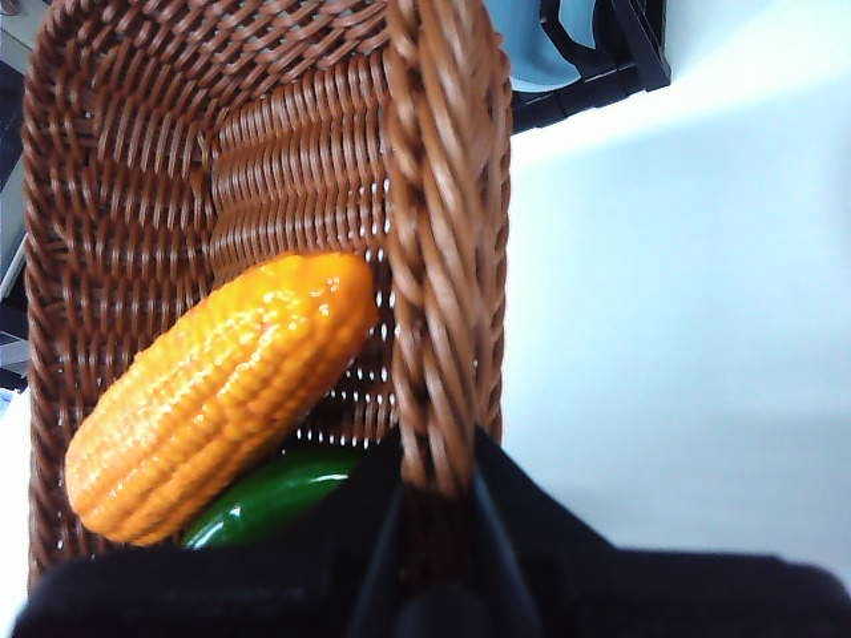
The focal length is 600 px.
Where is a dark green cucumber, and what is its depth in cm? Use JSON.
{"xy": [271, 495], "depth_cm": 16.2}
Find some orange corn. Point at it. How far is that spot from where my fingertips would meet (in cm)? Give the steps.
Where the fingertips would meet: at (435, 432), depth ≈ 13.4 cm
Orange corn: at (220, 398), depth ≈ 15.5 cm
Ahead = object depth − fingertip depth = 15.5 − 13.4 = 2.1 cm
Right of the fingertips ≈ -5.6 cm
Down from the fingertips ≈ -0.5 cm
Straight-line distance = √(ahead² + right² + down²) = √(2.1² + (-5.6)² + (-0.5)²) = 6.0 cm
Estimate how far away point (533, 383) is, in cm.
37.0
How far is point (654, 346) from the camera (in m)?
0.33
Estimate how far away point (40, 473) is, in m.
0.21
